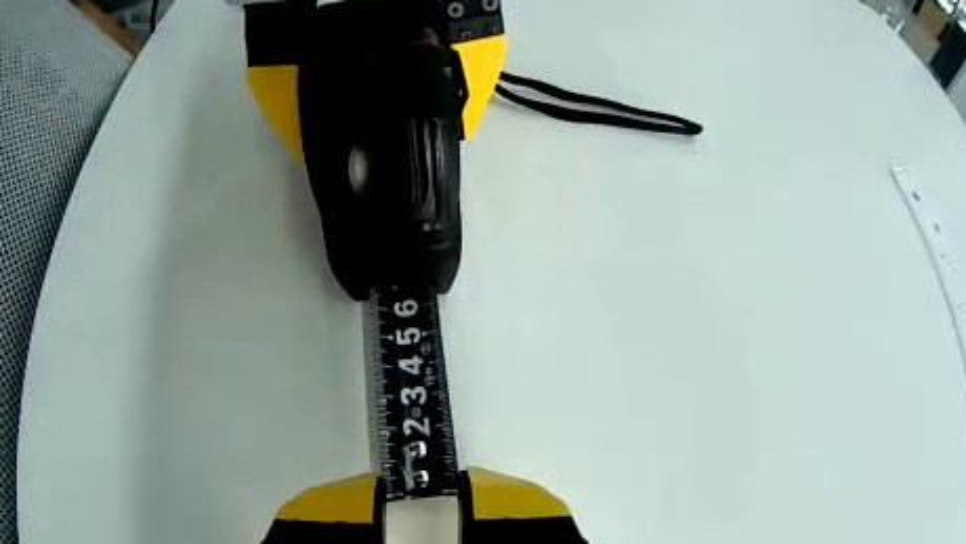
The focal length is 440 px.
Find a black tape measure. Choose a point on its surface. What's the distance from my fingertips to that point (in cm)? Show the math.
Where the fingertips would meet: at (440, 470), depth ≈ 12.5 cm
Black tape measure: at (412, 410), depth ≈ 12.9 cm
Forward = object depth − fingertip depth = 12.9 − 12.5 = 0.4 cm
Right of the fingertips ≈ -0.9 cm
Down from the fingertips ≈ -1.9 cm
Distance = √(forward² + right² + down²) = √(0.4² + (-0.9)² + (-1.9)²) = 2.1 cm
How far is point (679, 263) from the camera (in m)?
0.163
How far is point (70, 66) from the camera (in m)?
0.211
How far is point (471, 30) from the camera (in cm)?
13.4
